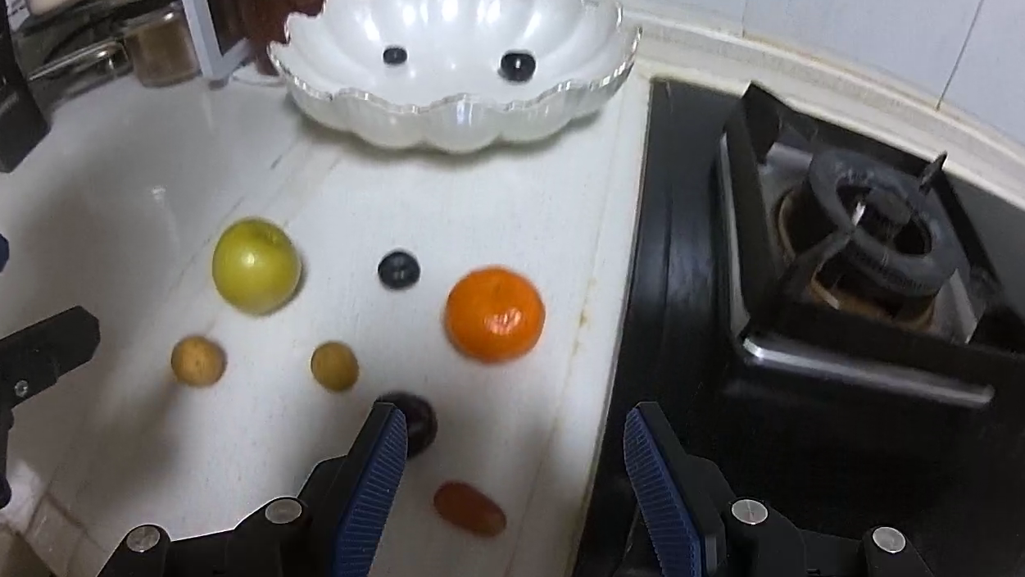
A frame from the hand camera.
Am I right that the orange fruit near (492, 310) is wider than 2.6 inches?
no
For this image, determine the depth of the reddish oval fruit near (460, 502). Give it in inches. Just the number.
7.0
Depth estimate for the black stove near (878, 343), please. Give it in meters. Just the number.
0.200
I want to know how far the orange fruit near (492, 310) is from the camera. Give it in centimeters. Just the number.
21.5
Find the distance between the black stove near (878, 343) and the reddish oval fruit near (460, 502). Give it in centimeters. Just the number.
20.7
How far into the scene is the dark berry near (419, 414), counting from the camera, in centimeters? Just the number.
19.4
